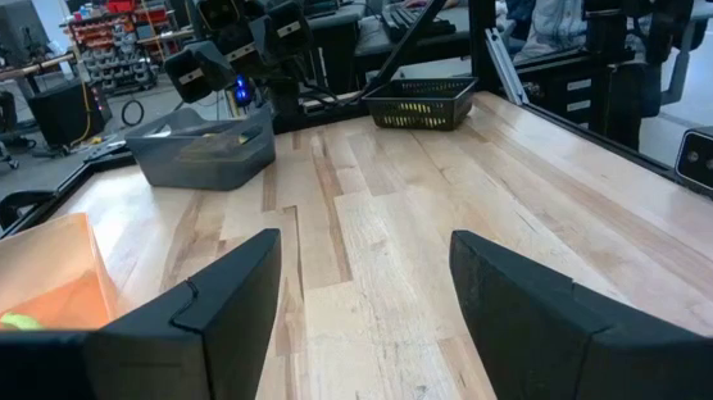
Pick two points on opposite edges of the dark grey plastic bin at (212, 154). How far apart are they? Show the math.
Physical size ≈ 21.3 cm
Opposite edges: (131, 148), (275, 148)
Size in pixels = 275 - 131 = 144 px
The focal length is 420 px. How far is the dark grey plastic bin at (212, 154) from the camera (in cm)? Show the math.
Distance from the camera = focal length × physical size / size in pixels = 420 × 21.3 / 144 = 62.1 cm
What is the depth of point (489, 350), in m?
0.087
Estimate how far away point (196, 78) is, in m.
0.544
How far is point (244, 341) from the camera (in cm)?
7.7
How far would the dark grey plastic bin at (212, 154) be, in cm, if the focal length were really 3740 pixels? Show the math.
Distance from the camera = focal length × physical size / size in pixels = 3740 × 21.3 / 144 = 553.2 cm
